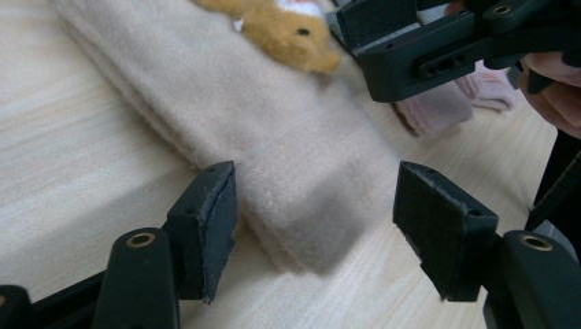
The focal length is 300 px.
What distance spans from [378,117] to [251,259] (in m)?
0.131

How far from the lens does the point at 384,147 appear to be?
18.4 cm

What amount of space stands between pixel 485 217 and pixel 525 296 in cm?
2.0

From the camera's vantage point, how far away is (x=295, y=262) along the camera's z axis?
0.391ft

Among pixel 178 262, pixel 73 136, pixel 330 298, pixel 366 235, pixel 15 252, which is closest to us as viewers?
pixel 178 262

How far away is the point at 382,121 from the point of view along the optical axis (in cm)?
20.3

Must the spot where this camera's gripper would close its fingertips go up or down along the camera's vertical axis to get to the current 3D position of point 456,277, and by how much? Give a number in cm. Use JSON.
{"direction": "down", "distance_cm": 2.2}

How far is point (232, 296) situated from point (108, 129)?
0.084 meters

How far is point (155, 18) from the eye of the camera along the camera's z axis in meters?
0.116

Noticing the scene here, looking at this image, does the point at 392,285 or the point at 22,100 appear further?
the point at 392,285

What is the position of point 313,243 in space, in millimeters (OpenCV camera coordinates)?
(9, 30, 110)

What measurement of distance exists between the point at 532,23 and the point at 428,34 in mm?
41

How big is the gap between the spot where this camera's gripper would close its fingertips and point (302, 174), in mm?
10

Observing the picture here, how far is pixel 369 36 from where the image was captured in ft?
0.558

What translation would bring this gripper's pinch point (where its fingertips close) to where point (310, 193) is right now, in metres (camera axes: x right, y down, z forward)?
(-0.002, 0.005, 0.006)

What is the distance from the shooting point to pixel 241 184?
10.2cm

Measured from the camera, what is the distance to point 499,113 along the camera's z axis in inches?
11.54

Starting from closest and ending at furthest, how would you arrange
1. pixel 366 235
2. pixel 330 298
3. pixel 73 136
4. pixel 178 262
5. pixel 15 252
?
1. pixel 178 262
2. pixel 15 252
3. pixel 73 136
4. pixel 330 298
5. pixel 366 235

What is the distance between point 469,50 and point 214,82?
0.293 ft

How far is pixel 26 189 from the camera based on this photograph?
0.329ft

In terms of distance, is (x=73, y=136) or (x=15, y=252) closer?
(x=15, y=252)

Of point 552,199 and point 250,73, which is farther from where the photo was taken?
point 552,199

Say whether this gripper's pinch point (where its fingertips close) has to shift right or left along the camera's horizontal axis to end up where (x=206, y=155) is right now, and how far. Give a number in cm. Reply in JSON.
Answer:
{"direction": "left", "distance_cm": 3.8}

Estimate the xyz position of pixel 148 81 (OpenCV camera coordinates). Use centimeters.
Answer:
(-4.7, -2.8, 9.9)

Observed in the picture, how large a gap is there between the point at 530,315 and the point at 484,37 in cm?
7.9

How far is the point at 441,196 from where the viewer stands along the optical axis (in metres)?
0.078

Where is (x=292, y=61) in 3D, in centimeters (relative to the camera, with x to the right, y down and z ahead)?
(0.2, -5.7, 16.5)
